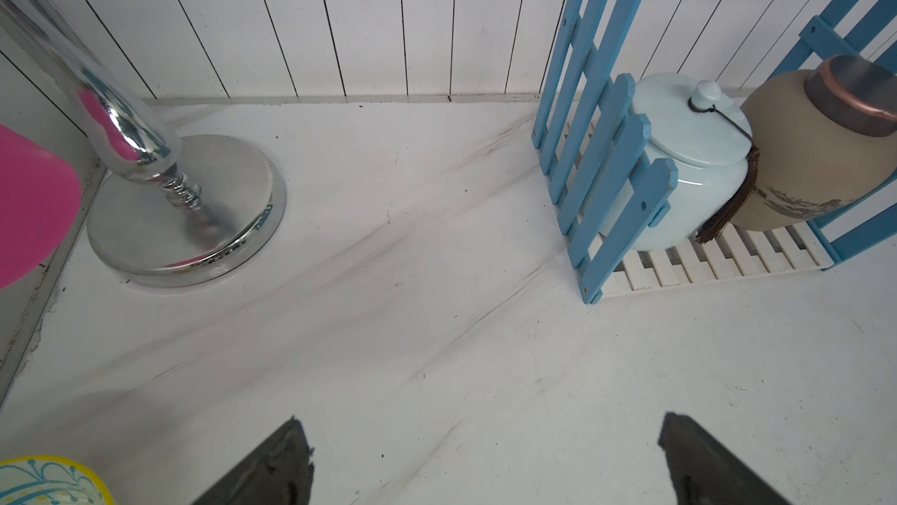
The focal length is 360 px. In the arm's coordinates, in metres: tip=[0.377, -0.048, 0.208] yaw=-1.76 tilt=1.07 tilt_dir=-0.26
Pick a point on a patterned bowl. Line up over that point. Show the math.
Patterned bowl: at (55, 487)
Going straight down, the gripper lands at: (439, 466)
Gap right in the picture ≈ -0.208 m
Gap up in the picture ≈ -0.011 m
Picture right, in the arm's axes = (cos(yaw), sin(yaw)) = (cos(-1.76), sin(-1.76)) = (-0.188, -0.982)
Picture up, in the arm's axes = (-sin(yaw), cos(yaw)) = (0.982, -0.188)
Move = gap right × picture right + gap up × picture up = -0.208 × (-0.188, -0.982) + (-0.011) × (0.982, -0.188) = (0.028, 0.206) m
New position = tip + move = (0.377, -0.048) + (0.028, 0.206) = (0.405, 0.158) m
Distance to move = √(0.028² + 0.206²) = 0.208 m
Already lined up (within 0.02 m)? 0.208 ≥ 0.02, so no
